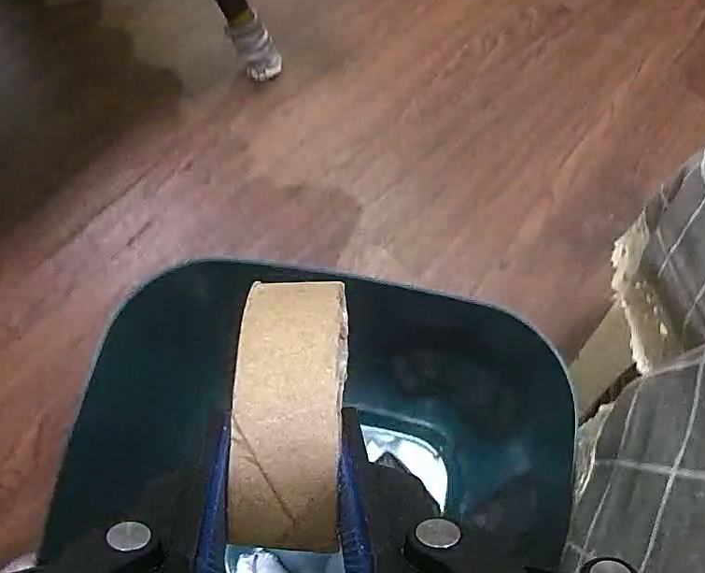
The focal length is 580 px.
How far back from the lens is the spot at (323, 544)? 101 mm
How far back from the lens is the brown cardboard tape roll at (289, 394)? 110 mm
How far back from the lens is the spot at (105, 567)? 69 mm
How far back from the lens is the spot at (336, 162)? 625 mm
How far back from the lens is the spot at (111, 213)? 611 mm
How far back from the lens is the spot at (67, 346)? 551 mm
